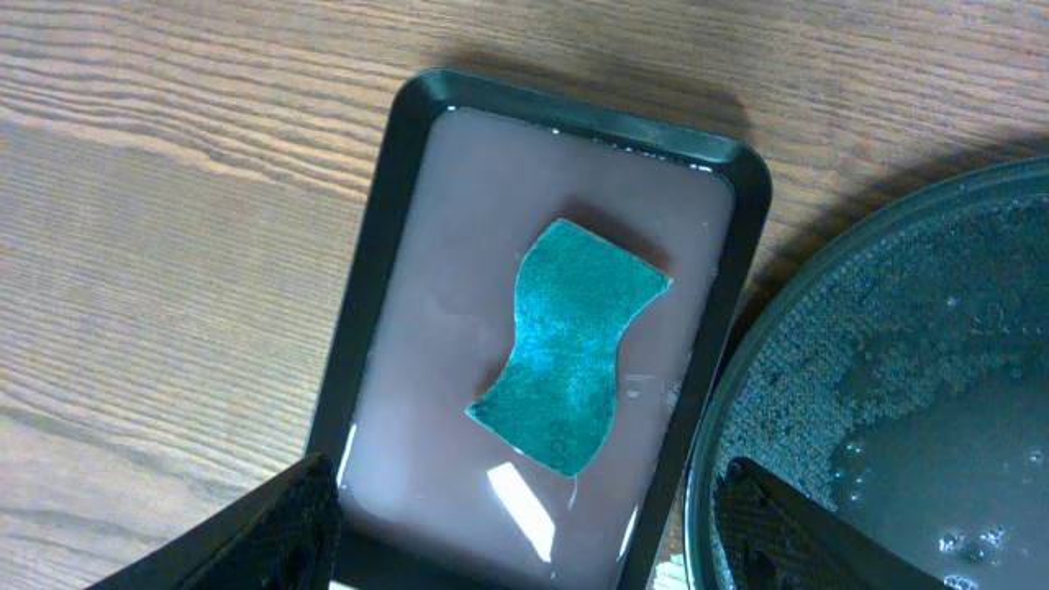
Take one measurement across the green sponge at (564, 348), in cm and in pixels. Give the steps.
True size ≈ 11.4 cm
Endpoints: (523, 451), (607, 243)
Size in the image = √((607 − 523)² + (451 − 243)²) = 224 px
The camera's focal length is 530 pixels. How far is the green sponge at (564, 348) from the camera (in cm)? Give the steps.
Distance from the camera = focal length × true size / size in the image = 530 × 11.4 / 224 = 27.0 cm
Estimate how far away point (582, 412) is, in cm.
27.2
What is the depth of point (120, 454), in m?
0.344
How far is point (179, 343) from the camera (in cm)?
33.5
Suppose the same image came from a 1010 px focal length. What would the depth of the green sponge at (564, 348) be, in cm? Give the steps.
Distance from the camera = focal length × true size / size in the image = 1010 × 11.4 / 224 = 51.4 cm
